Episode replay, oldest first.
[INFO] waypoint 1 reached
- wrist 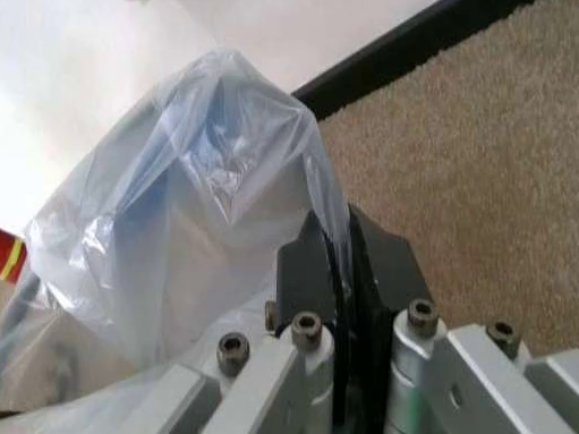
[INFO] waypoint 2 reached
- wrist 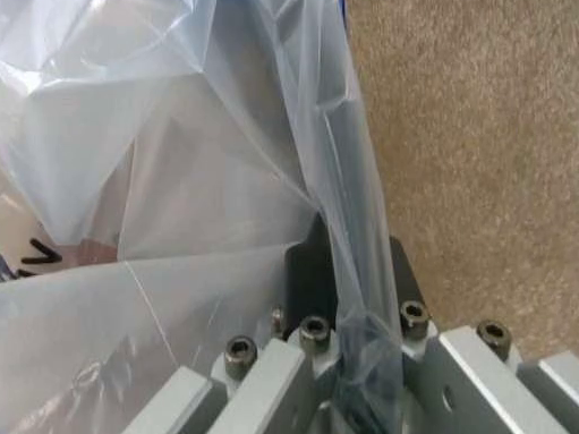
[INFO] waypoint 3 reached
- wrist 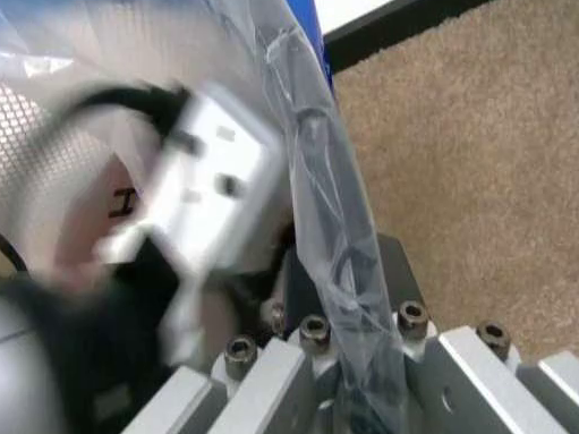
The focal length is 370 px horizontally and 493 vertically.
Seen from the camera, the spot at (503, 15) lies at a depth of 16.2 in.
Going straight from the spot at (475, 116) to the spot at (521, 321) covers 6.7 in.
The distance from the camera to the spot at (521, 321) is 13.3 in.
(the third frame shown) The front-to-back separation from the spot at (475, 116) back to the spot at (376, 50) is 2.6 in.
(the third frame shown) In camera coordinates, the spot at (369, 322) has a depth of 3.5 in.
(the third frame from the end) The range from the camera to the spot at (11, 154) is 23.3 in.
